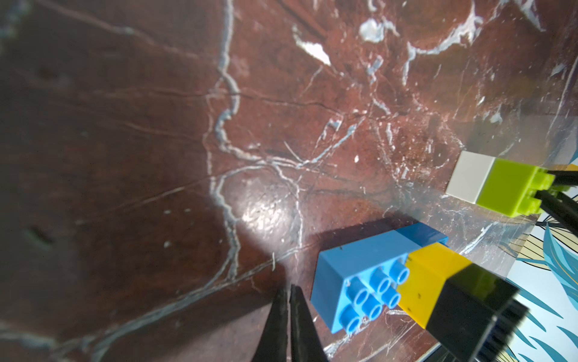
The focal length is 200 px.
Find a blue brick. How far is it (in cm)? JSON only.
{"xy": [360, 273], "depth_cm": 9.3}
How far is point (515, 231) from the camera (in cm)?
35.0
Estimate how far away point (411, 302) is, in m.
0.112
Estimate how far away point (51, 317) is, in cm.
5.6
